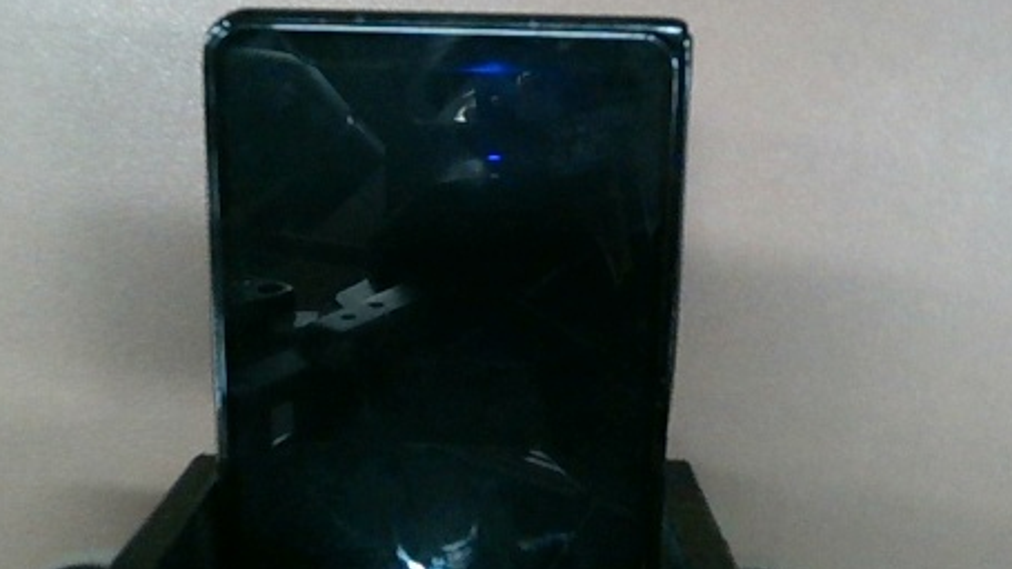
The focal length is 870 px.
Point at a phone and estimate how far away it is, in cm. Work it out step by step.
Pixel: (448, 190)
Opposite edges: (217, 347), (673, 356)
Size in the image = sqrt((673 - 217)**2 + (356 - 347)**2) = 456 px
Physical size ~ 6.8 cm
Distance = focal length * physical size / size in the image = 870 * 6.8 / 456 = 13.0 cm
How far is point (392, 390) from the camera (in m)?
0.13
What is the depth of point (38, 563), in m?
0.16
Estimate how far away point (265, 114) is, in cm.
12.2
